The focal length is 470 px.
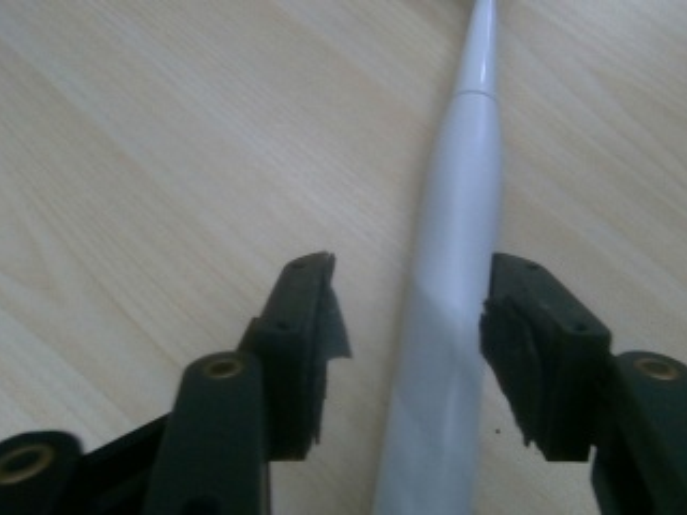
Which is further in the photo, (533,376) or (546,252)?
(546,252)

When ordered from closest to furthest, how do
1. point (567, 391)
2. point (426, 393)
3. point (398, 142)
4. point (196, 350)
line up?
point (567, 391) < point (426, 393) < point (196, 350) < point (398, 142)

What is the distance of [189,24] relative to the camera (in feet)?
0.590

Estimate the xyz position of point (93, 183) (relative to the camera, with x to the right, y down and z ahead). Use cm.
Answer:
(-8.4, -2.5, 16.1)

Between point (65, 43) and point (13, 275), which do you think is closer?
point (13, 275)

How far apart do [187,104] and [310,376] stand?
132 millimetres

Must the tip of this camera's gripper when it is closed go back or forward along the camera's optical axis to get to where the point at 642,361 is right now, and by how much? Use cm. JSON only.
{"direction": "back", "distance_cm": 4.6}

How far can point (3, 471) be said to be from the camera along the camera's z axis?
0.055m

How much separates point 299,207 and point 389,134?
0.043m

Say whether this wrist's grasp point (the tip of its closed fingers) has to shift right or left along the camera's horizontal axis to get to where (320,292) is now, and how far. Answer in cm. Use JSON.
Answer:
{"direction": "left", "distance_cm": 1.9}

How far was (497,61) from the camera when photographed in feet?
0.582

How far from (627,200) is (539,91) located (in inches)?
2.07

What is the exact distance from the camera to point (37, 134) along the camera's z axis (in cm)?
16.6

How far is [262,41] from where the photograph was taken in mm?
178

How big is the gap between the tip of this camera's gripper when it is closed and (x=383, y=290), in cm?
4.1

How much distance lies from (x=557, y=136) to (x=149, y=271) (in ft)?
0.496

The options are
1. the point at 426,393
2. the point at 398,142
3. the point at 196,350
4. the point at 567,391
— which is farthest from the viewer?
the point at 398,142

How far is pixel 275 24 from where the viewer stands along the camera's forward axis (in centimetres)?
18.1

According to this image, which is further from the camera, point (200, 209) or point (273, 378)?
point (200, 209)

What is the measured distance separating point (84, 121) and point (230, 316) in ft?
0.290

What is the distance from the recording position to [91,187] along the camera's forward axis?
6.34 inches

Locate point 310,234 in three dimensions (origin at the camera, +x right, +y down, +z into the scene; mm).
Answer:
(-11, -8, 157)

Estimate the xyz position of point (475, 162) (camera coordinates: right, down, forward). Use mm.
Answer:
(43, -31, 150)

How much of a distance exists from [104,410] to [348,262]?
0.086 metres

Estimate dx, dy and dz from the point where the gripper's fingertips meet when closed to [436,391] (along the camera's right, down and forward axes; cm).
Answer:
(1.0, 2.9, 1.0)

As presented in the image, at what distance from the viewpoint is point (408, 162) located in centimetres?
16.6

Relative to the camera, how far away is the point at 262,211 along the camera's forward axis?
16.0 cm
